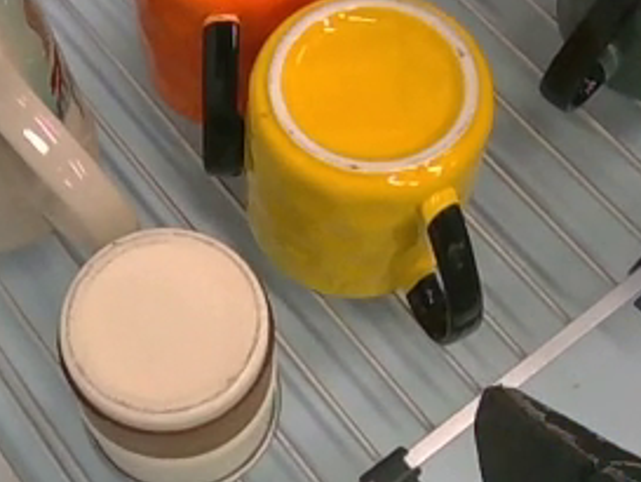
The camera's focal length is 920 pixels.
1. How far back from the lens is pixel (22, 285)?
41.3 cm
2. Which is nearer in depth, pixel (550, 1) or the yellow cup @ (369, 135)?
The yellow cup @ (369, 135)
3. Estimate how far from the lens pixel (142, 360) is.
27.0 cm
